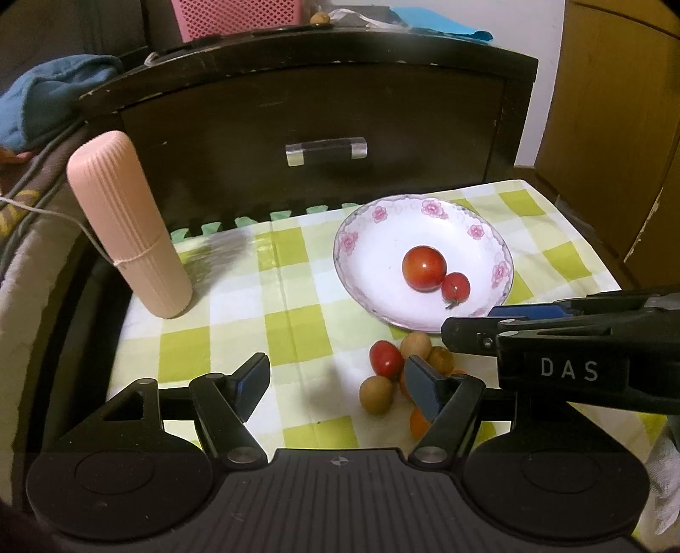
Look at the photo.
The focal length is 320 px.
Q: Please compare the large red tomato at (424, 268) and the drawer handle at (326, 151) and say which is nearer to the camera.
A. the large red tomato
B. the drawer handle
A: A. the large red tomato
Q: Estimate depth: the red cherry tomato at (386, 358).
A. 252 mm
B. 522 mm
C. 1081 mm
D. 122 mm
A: A. 252 mm
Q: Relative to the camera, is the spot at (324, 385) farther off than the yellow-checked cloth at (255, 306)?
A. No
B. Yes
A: A. No
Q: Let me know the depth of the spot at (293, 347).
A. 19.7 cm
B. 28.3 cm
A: B. 28.3 cm
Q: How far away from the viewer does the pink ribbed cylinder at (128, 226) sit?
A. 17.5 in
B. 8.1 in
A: B. 8.1 in
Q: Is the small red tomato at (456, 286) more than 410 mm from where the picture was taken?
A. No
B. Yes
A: A. No
